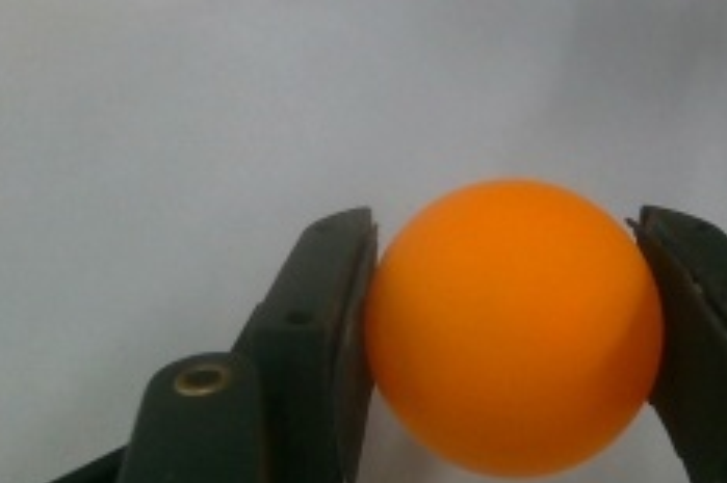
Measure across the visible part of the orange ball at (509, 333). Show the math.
Physical size: about 3.4 cm
Opposite edges: (411, 432), (618, 225)
Size in the image = sqrt((618 - 411)^2 + (432 - 225)^2) = 293 px
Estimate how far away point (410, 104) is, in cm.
17.6
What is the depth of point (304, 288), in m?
0.078
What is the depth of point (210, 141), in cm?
15.6
